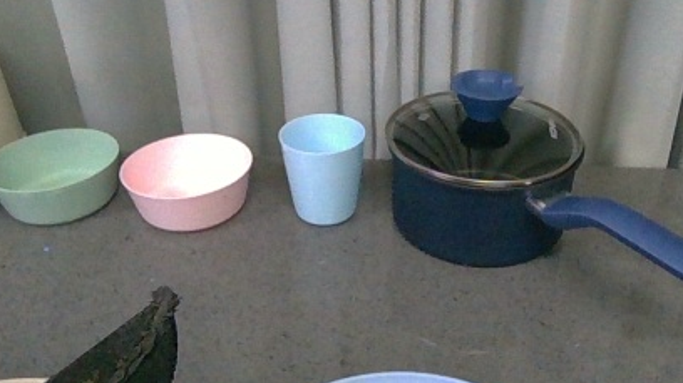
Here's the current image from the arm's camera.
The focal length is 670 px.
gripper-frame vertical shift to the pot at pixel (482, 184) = down by 0.195 m
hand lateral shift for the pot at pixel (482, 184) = right by 0.060 m
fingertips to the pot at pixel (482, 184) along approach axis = 0.363 m
